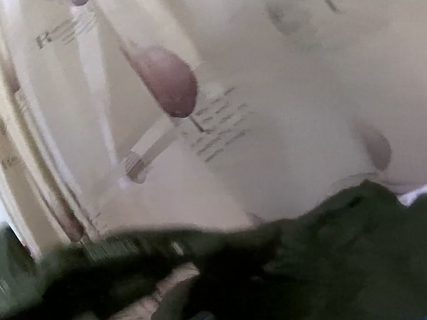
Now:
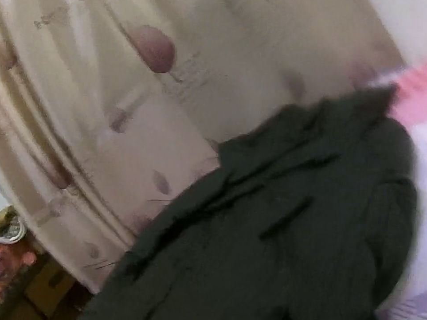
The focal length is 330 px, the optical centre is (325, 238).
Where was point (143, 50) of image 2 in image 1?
[152, 82]
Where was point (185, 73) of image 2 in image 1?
[212, 118]
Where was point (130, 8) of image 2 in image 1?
[137, 21]
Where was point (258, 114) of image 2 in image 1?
[319, 184]
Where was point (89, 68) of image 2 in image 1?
[98, 98]
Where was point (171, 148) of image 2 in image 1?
[200, 212]
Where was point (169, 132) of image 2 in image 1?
[196, 192]
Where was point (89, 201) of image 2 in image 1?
hidden
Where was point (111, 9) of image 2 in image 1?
[113, 22]
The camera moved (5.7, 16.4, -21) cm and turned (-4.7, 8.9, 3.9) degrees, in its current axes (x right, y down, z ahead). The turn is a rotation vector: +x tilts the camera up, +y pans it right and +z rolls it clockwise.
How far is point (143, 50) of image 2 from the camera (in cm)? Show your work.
Match in image 1: (152, 82)
Lens distortion: too large to triangulate
Depth by eye ≈ 57.1 cm
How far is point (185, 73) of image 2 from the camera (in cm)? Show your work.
Match in image 1: (212, 118)
Lens distortion: too large to triangulate
Depth by eye ≈ 63.2 cm
